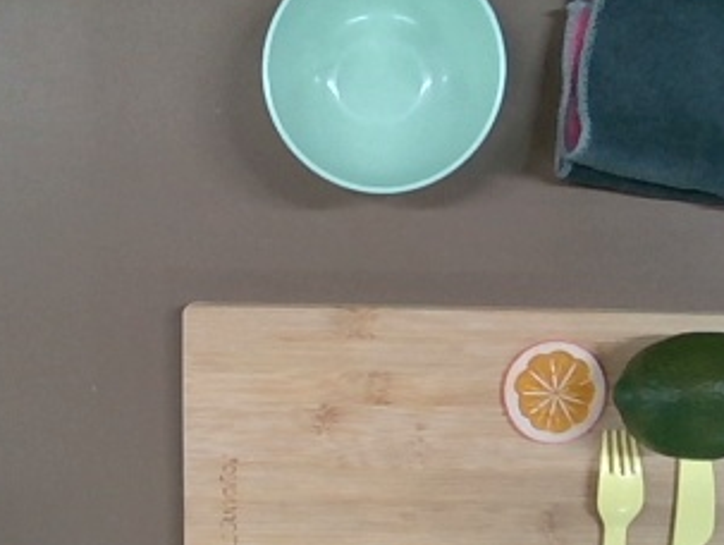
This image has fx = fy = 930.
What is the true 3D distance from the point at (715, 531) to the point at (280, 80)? Around 0.353 m.
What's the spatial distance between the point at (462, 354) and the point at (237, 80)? Around 0.197 m.
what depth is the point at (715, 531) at Around 0.534 m.
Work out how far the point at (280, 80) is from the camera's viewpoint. Around 0.475 m.
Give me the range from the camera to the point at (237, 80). Around 0.514 m.
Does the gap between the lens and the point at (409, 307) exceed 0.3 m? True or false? True.
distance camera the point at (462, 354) Around 0.519 m.
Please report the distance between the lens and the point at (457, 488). Around 0.527 m.
